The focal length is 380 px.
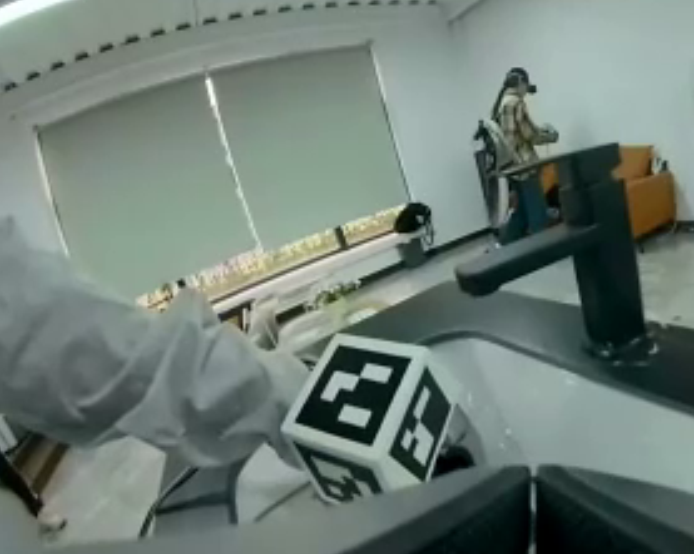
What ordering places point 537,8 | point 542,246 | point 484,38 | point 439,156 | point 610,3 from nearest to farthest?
1. point 542,246
2. point 610,3
3. point 537,8
4. point 484,38
5. point 439,156

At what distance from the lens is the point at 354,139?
413.3cm

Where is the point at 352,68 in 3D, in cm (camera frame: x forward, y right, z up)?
(399.7, -8.3, 221.7)

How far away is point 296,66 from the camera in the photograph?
12.791 ft

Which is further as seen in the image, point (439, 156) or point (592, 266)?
point (439, 156)

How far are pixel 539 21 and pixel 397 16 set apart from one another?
165.1cm

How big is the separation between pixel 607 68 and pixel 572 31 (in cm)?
50.8

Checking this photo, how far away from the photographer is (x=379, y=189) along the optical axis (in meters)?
4.297

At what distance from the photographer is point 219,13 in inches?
130.81

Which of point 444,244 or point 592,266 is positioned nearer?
point 592,266

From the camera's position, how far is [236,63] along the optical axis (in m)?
3.771

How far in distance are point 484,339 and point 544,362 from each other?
0.101m

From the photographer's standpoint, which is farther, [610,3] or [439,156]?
[439,156]

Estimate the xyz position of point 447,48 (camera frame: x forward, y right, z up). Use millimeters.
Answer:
(4039, 963, 2704)

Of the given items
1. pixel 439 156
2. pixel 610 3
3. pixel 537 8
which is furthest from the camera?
pixel 439 156

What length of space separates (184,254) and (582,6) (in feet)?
14.065

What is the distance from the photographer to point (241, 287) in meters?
4.234

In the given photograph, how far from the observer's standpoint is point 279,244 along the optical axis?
4.210m

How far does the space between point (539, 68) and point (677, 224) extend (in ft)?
6.598

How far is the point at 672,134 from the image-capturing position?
6.572 ft

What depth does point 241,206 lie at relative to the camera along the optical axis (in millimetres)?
4065

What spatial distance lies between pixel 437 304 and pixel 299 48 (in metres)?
4.091

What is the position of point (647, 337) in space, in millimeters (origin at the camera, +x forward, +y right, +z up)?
(243, 243, -53)
